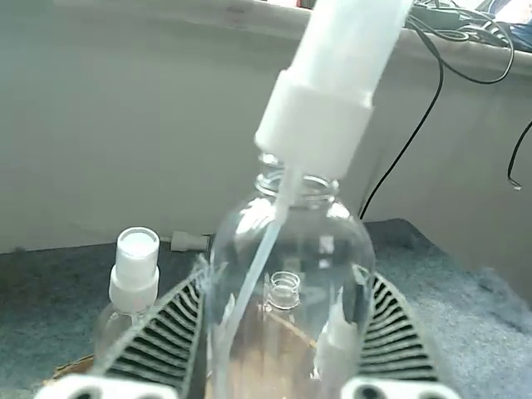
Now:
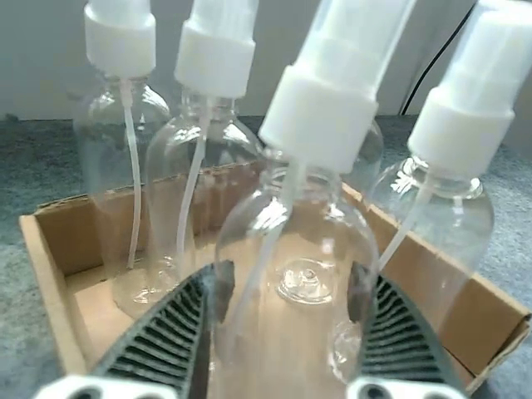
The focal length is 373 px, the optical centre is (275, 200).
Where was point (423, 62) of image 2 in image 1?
[372, 182]
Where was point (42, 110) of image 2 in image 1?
[47, 242]
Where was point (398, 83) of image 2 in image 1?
[352, 199]
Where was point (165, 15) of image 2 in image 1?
[155, 164]
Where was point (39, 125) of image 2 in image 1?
[44, 258]
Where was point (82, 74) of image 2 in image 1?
[84, 212]
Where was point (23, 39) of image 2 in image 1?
[36, 190]
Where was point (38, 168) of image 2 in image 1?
[45, 306]
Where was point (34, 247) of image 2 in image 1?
out of view
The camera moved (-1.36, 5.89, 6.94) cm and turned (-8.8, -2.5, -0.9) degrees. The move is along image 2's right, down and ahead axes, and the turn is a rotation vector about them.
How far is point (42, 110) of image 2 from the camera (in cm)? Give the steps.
Match in image 1: (47, 242)
Lens distortion: small
With the camera's turn undone = (47, 242) rotated by (8.8, 2.5, 0.9) degrees = (70, 181)
Disparity in y = 181 - 110 = 71 px
Pixels from centre = 181 - 200 = -19 px
Depth = (focal length * move down - pixels from centre * move ahead) / disparity = (373 * 5.89 - (-19) * 6.94) / 71 = (2196.97 - (-131.86)) / 71 = 2328.83 / 71 = 32.8 cm
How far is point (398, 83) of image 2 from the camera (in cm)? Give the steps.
Match in image 1: (352, 199)
Lens distortion: small
With the camera's turn undone = (352, 199) rotated by (8.8, 2.5, 0.9) degrees = (371, 142)
Disparity in y = 142 - 83 = 59 px
Pixels from centre = 142 - 200 = -58 px
Depth = (focal length * move down - pixels from centre * move ahead) / disparity = (373 * 5.89 - (-58) * 6.94) / 59 = (2196.97 - (-402.52)) / 59 = 2599.49 / 59 = 44.1 cm
